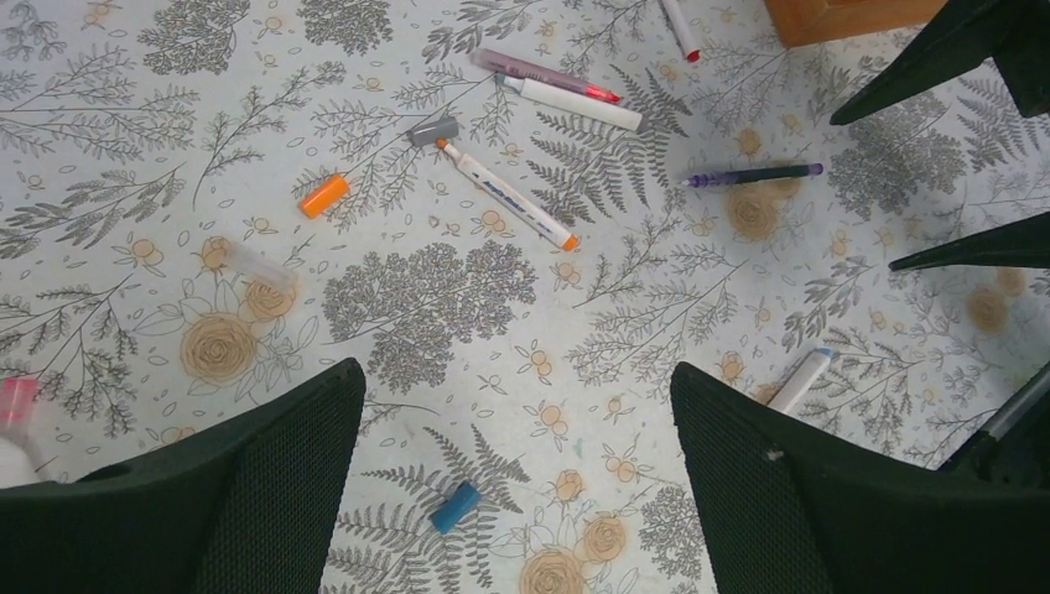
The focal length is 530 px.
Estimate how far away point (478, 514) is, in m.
0.315
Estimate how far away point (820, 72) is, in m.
0.432
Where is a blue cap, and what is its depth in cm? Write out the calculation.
Location: (464, 500)
Edge pixels: (436, 526), (474, 488)
Size in the image = √((474 - 436)² + (526 - 488)²) = 54 px
Physical size ≈ 3.0 cm
Distance = focal length × physical size / size in the image = 530 × 3.0 / 54 = 29.4 cm
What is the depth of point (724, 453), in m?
0.109
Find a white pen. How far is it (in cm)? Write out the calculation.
Location: (530, 213)
Edge pixels: (435, 142), (575, 247)
Size in the image = √((575 - 435)² + (247 - 142)²) = 175 px
Physical size ≈ 11.3 cm
Distance = focal length × physical size / size in the image = 530 × 11.3 / 175 = 34.2 cm
